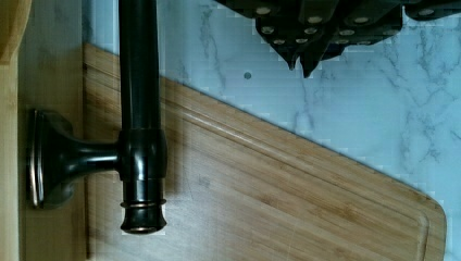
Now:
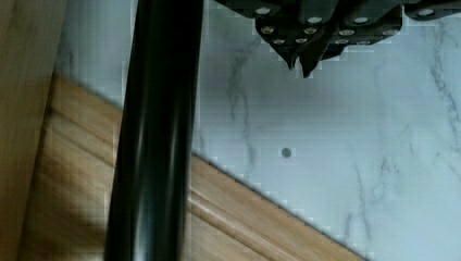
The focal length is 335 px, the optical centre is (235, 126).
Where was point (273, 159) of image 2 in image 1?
[237, 79]
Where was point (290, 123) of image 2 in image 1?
[249, 53]
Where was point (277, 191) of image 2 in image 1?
[243, 102]
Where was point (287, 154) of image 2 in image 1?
[248, 77]
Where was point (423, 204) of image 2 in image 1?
[356, 99]
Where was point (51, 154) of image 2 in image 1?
[91, 93]
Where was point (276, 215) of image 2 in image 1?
[239, 116]
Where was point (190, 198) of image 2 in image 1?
[181, 111]
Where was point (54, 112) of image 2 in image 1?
[88, 67]
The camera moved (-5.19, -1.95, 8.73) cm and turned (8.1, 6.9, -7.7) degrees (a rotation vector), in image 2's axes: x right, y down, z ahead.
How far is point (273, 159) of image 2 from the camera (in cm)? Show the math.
Match in image 1: (237, 79)
Lens distortion: small
Corrected for the turn = (237, 79) rotated by (-8.1, -6.9, 7.7) degrees = (200, 124)
Shift in x = 200 - 273 = -73 px
Pixels from centre = 200 - 235 = -35 px
Depth = (focal length * move right - pixels from centre * move ahead) / shift = (335 * (-5.19) - (-35) * 8.73) / (-73) = (-1738.65 - (-305.55)) / (-73) = -1433.1 / (-73) = 19.6 cm
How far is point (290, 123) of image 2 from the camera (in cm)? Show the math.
Match in image 1: (249, 53)
Lens distortion: small
Corrected for the turn = (249, 53) rotated by (-8.1, -6.9, 7.7) degrees = (215, 101)
Shift in x = 215 - 290 = -75 px
Pixels from centre = 215 - 235 = -20 px
Depth = (focal length * move right - pixels from centre * move ahead) / shift = (335 * (-5.19) - (-20) * 8.73) / (-75) = (-1738.65 - (-174.6)) / (-75) = -1564.05 / (-75) = 20.9 cm
